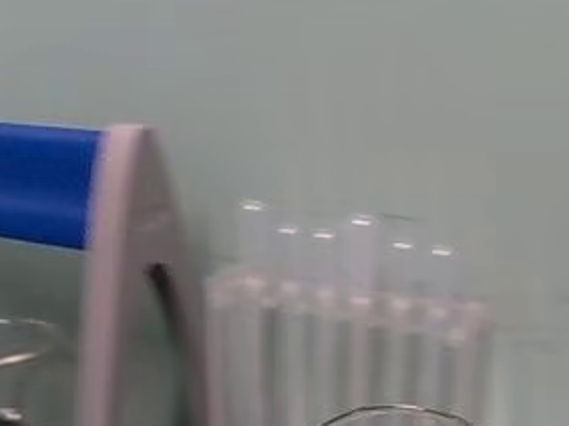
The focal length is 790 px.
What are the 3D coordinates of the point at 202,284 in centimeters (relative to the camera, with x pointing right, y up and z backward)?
(-5.2, -4.7, -51.9)

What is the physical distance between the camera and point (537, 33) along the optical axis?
41.5 centimetres

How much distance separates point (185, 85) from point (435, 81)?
0.172m

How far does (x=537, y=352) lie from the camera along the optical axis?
44.8cm

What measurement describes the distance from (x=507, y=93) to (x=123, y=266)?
232 millimetres

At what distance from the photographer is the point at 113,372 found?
1.463ft

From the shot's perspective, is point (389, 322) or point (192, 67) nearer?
point (389, 322)

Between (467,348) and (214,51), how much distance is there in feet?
0.803

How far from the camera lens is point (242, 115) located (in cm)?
51.8

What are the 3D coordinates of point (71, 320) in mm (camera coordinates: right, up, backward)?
(-166, -86, -636)

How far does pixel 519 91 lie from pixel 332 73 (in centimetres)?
11.3

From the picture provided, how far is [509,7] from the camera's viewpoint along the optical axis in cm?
42.1

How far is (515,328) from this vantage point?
45.2 centimetres

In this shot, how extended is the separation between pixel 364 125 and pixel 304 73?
5.0 centimetres

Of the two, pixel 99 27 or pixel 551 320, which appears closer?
pixel 551 320

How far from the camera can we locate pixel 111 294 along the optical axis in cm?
44.6

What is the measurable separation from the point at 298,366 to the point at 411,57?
8.32 inches

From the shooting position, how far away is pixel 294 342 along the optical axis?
0.516 m

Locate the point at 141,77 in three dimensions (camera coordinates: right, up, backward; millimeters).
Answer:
(-94, 89, -551)

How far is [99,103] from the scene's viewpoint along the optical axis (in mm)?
574
